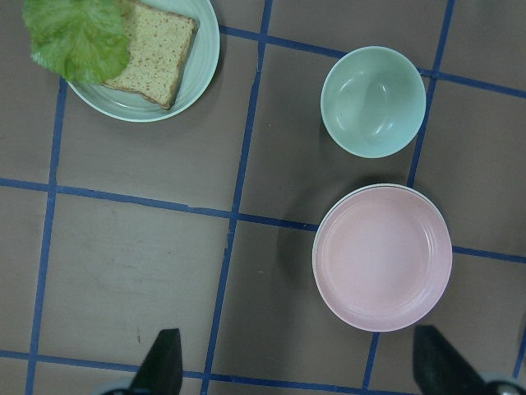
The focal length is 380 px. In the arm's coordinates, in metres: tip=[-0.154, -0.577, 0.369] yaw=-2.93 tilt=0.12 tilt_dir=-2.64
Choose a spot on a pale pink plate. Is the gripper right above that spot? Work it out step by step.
Pale pink plate: pixel (382, 254)
Going straight down, the gripper lands at: (246, 219)
Error right in the picture ~ 0.196 m
Error up in the picture ~ -0.059 m
Picture right, in the arm's axes = (cos(yaw), sin(yaw)) = (cos(-2.93), sin(-2.93)) = (-0.978, -0.210)
Picture up, in the arm's axes = (-sin(yaw), cos(yaw)) = (0.210, -0.978)
Move = error right * picture right + error up * picture up = 0.196 * (-0.978, -0.210) + (-0.059) * (0.210, -0.978) = (-0.204, 0.017) m
Goal = tip + move = (-0.154, -0.577) + (-0.204, 0.017) = (-0.358, -0.560) m
Length of the move = sqrt((-0.204)**2 + 0.017**2) = 0.205 m
Lined up (within 0.02 m)? 0.205 >= 0.02, so no
